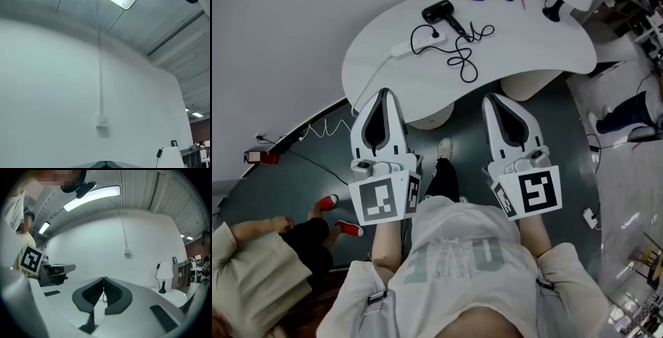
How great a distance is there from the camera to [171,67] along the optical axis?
6.772 feet

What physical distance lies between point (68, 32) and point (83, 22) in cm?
35.6

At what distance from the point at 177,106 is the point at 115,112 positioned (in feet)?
4.48

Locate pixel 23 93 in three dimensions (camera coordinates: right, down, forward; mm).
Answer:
(-526, 40, 624)

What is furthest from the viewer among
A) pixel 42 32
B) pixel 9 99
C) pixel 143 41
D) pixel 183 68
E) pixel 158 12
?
pixel 183 68

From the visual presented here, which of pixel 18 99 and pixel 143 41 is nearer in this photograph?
pixel 18 99

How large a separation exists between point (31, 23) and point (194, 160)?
2.66 m

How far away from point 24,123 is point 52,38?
781mm

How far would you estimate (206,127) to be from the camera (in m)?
3.29

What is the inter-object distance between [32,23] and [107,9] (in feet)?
2.79

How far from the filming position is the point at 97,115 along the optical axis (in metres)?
0.82

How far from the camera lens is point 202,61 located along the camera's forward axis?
1862 mm

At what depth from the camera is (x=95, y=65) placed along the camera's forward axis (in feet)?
3.52

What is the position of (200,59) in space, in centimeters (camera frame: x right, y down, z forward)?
(185.8, -56.4, 182.3)

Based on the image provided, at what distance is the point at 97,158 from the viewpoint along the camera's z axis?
646 millimetres

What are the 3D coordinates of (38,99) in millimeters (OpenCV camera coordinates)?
(-435, 90, 653)

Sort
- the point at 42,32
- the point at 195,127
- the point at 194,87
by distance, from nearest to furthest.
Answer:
the point at 42,32
the point at 194,87
the point at 195,127

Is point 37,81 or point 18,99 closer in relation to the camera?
point 18,99

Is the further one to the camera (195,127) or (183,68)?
(195,127)

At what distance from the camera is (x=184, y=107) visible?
73.14 inches

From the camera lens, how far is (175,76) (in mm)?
2276

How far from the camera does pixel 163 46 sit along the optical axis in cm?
166.4

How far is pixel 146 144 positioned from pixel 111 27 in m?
1.48
